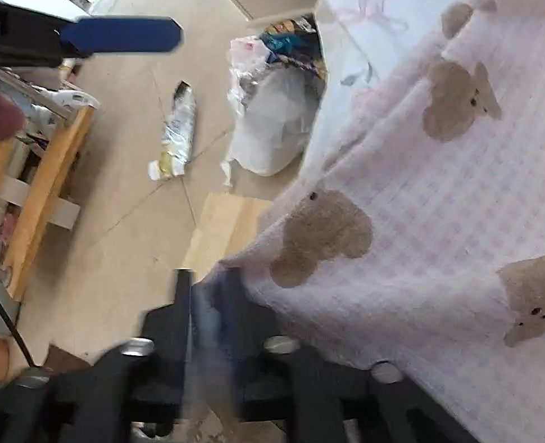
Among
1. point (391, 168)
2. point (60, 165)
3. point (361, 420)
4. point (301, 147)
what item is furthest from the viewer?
point (60, 165)

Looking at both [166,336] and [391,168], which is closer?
[166,336]

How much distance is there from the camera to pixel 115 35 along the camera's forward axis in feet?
0.411

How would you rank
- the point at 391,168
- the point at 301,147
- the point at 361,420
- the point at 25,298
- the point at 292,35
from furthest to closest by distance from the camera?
1. the point at 25,298
2. the point at 301,147
3. the point at 292,35
4. the point at 391,168
5. the point at 361,420

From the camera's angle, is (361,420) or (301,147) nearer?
(361,420)

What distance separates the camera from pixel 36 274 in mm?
1233

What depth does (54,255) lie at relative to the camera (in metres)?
1.183

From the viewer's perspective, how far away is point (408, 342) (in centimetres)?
10.6

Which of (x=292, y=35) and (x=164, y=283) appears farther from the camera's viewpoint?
(x=164, y=283)

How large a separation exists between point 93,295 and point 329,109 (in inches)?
40.72

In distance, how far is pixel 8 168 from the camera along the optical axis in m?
1.247

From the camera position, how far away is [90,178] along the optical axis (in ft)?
3.908

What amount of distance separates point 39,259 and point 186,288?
1.506 meters

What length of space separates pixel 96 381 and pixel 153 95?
124.0 centimetres

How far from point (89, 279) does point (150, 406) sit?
1.104 meters

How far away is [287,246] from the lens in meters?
0.123

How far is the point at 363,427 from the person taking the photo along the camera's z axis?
69 mm

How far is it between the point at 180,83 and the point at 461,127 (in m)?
1.004

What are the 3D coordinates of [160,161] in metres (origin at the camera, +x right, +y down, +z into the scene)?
(-0.312, -0.169, 0.927)

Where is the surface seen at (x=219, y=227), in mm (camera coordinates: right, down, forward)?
(-94, 11, 617)

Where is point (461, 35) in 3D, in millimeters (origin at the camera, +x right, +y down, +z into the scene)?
(83, -73, 113)

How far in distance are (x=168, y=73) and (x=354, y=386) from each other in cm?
126.3

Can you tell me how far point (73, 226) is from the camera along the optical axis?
1152 millimetres
